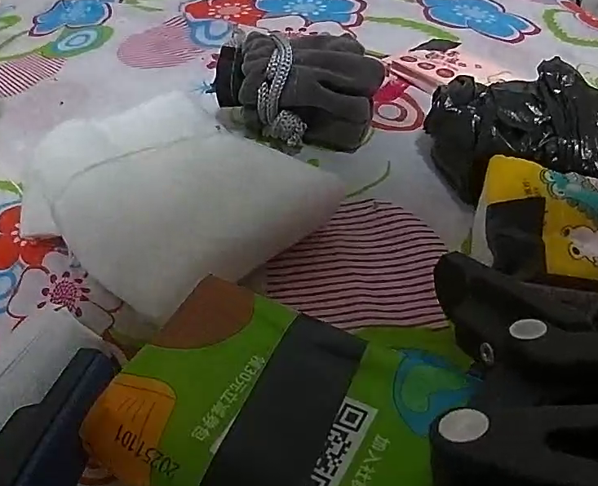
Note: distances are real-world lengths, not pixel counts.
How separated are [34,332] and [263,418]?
0.066 metres

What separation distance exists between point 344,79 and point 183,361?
11.8cm

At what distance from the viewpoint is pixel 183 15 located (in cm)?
29.3

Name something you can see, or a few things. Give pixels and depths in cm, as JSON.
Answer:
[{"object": "green tissue pack", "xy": [280, 450], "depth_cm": 8.6}]

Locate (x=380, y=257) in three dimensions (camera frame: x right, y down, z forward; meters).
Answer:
(0.025, 0.004, 0.152)

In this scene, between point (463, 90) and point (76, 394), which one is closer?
point (76, 394)

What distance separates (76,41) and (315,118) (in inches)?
7.66

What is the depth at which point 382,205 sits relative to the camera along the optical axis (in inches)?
6.53

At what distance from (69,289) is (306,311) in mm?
73

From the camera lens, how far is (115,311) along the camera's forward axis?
138 mm

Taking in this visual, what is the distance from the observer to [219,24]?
0.276m

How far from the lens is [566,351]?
7.4 cm

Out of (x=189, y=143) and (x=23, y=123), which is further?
(x=23, y=123)

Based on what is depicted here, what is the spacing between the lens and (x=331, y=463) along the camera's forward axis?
85 mm

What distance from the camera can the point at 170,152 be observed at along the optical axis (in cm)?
15.3

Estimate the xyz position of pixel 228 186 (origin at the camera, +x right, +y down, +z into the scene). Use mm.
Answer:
(-20, -16, 142)

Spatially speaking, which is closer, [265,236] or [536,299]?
[536,299]

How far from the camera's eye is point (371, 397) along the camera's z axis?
0.095 m
